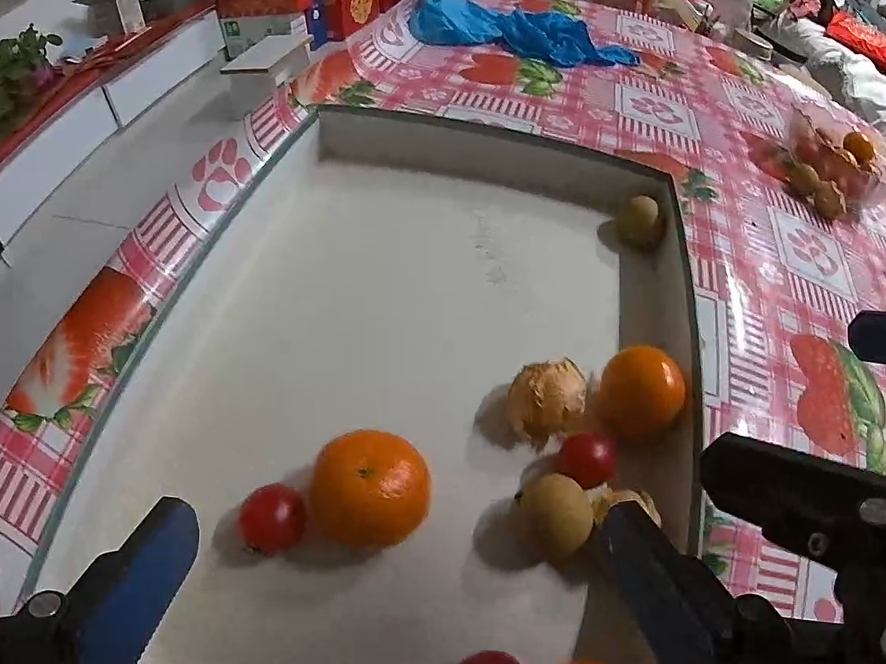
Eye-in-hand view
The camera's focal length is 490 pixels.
Prompt: To push the red tomato seen at (271, 514) aside, should the gripper travel along the left or right part of the frame?
Response: Left.

Prompt: Suppose the lens faces south horizontally: is the red tomato seen at (271, 514) more to the west or east of the image centre?
Response: East.

